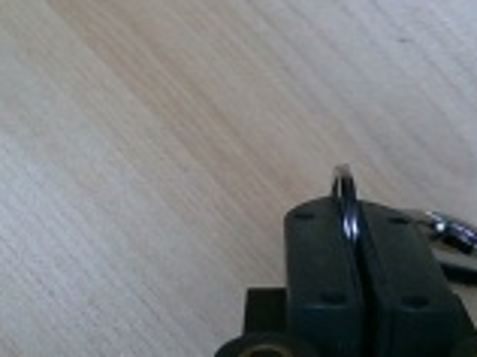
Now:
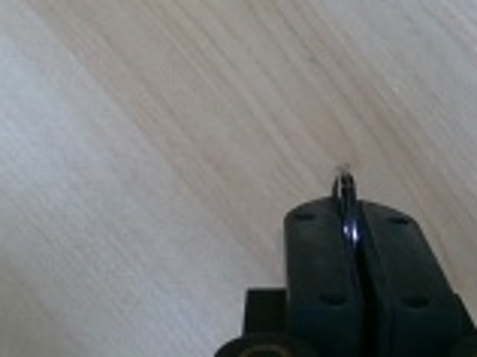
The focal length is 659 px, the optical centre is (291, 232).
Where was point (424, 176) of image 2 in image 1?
out of view
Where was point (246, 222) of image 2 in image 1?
hidden
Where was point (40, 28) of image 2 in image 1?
[51, 20]
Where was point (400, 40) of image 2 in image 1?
out of view
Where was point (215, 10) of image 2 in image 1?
out of view
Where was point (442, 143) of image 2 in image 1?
out of view
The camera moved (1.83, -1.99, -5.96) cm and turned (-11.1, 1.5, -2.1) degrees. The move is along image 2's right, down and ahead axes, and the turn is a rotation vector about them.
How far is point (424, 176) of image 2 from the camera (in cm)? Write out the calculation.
In image 1: out of view, so can't triangulate
Depth ~ 20.4 cm
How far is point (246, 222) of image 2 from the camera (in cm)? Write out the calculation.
In image 1: hidden, so can't triangulate
Depth ~ 20.7 cm
